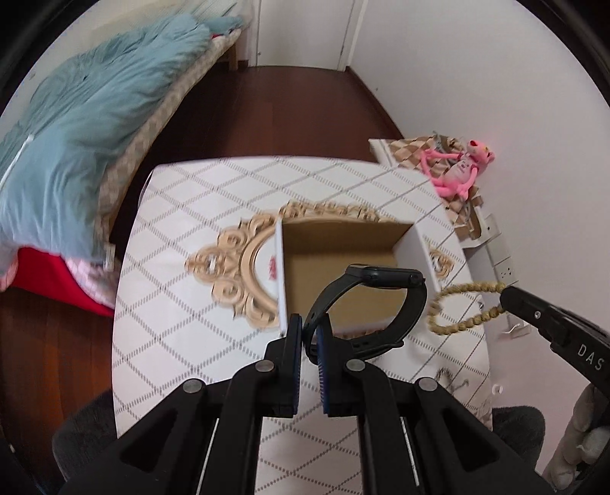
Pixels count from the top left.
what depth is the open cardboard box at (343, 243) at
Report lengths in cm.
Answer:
30.9 cm
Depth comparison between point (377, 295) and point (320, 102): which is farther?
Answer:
point (320, 102)
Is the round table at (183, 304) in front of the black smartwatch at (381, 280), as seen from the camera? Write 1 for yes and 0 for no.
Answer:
0
